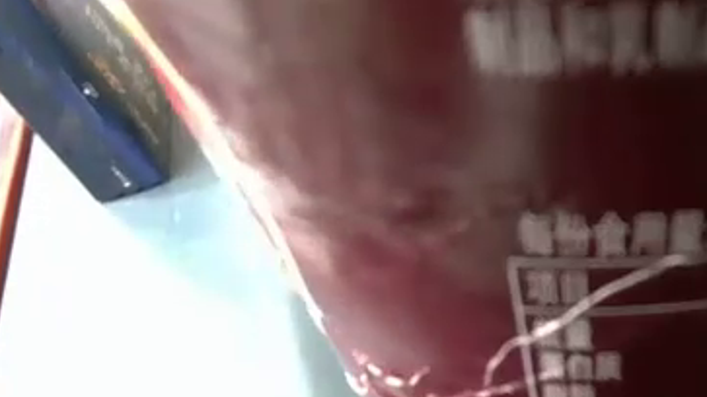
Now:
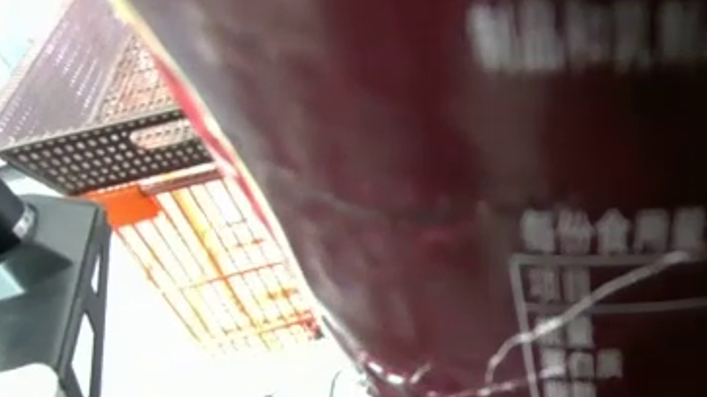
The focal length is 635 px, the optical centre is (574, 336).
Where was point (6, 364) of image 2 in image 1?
out of view
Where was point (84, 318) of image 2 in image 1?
out of view
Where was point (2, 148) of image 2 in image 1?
out of view
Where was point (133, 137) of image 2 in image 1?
out of view
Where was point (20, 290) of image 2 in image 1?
out of view
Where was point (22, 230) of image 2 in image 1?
out of view
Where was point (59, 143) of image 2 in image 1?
out of view
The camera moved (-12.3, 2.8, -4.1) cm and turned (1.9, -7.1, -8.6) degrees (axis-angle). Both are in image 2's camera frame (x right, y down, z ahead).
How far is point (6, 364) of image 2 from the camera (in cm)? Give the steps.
Same point in image 1: out of view, so can't triangulate
Depth by eye ≈ 39.7 cm
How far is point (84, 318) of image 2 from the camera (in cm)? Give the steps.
Same point in image 1: out of view, so can't triangulate
Depth by eye ≈ 45.1 cm
